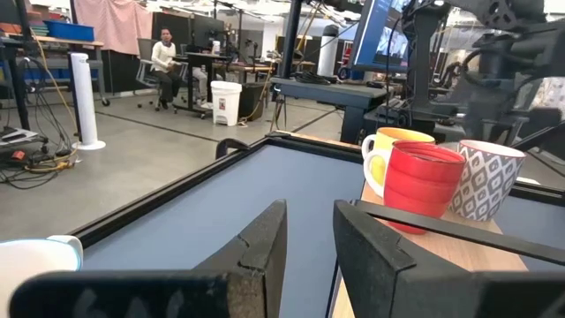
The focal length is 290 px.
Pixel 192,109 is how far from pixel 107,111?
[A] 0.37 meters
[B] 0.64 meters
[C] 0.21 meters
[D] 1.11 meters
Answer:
[D] 1.11 meters
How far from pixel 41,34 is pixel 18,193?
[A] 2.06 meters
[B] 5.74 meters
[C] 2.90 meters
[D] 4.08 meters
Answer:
[A] 2.06 meters
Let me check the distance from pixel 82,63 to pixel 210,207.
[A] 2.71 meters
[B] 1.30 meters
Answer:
[A] 2.71 meters
